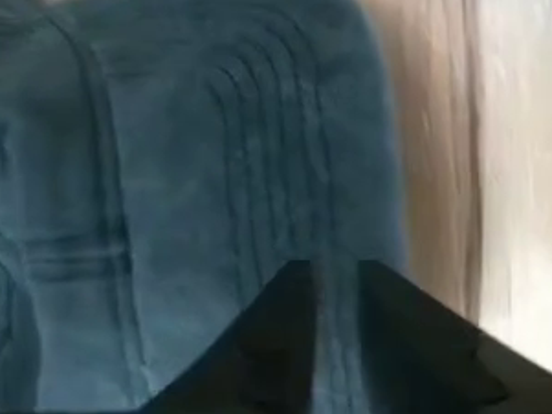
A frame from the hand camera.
Give an estimate of the distance between the spot at pixel (354, 191) and the grey hat at (182, 180). Report lengths in meters. Answer in a sentence.
=> My estimate is 0.040 m.
Give me the range from the camera to the spot at pixel (475, 215). Report lengths in meters. Tell me briefly.
=> 0.149 m.
Please tell me the depth of the grey hat at (182, 180) as seen from the camera. Report lengths in meters. Tell me briefly.
=> Close to 0.140 m.
Can you tell how far the spot at pixel (354, 191) is from the camera? Report lengths in meters. Tell me briefly.
=> Approximately 0.130 m.
Find the depth of the spot at pixel (283, 99). Report lengths in meters. Answer in a sentence.
=> Its depth is about 0.132 m.
What depth would a depth sensor at the camera report for the spot at pixel (441, 37)? Report lengths in meters. Tell me briefly.
=> Somewhere near 0.146 m.
Camera-to-spot at pixel (142, 156) range? Report lengths in meters. Answer in a sentence.
=> I'd say 0.143 m.
How far is the spot at pixel (81, 174) from me, looking through this camera? Report lengths in meters. Tell me briefly.
=> Maybe 0.146 m.
